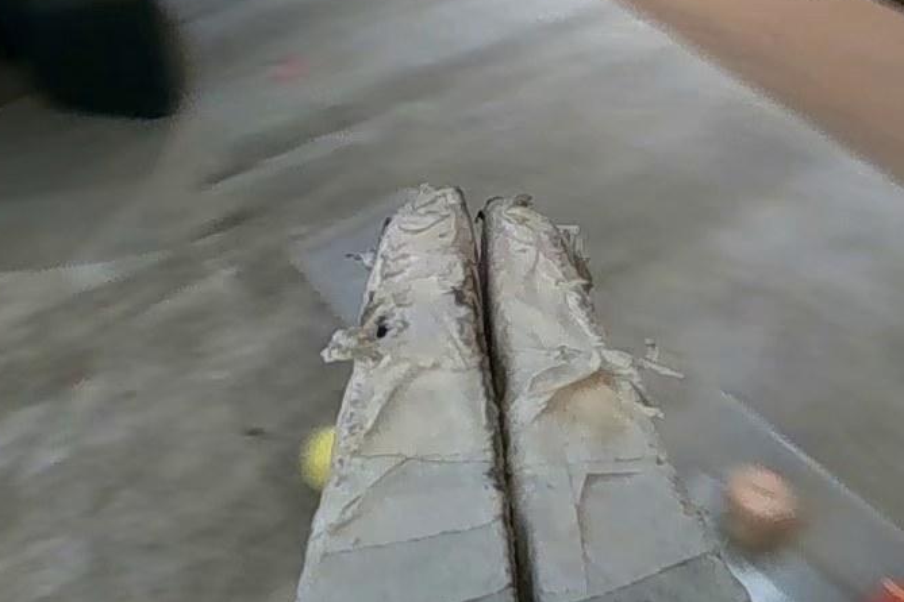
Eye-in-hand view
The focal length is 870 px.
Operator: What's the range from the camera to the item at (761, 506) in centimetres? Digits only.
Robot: 70.7
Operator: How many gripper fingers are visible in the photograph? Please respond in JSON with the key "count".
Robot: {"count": 2}
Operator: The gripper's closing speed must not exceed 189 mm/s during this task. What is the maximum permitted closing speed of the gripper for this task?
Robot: The maximum permitted closing speed is 189 mm/s.
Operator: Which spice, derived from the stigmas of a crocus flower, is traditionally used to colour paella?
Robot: Saffron
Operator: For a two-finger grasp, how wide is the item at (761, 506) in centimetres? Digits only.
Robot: 5.8
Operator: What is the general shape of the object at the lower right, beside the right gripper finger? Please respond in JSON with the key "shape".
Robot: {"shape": "round"}
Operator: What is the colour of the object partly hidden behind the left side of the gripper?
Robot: The object is yellow.
